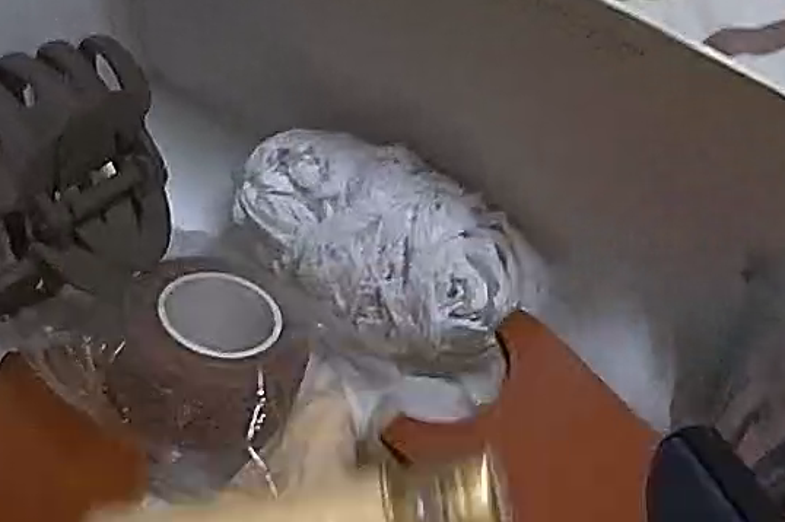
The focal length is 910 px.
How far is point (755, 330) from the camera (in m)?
0.19
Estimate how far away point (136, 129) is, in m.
0.21
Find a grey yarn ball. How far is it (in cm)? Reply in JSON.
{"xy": [377, 245], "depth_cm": 21.7}
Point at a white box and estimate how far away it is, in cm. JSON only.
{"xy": [582, 114], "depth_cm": 18.3}
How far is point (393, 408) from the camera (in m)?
0.20
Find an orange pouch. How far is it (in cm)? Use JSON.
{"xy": [594, 495], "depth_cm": 17.0}
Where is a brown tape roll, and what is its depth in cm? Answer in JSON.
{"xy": [212, 362], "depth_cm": 19.8}
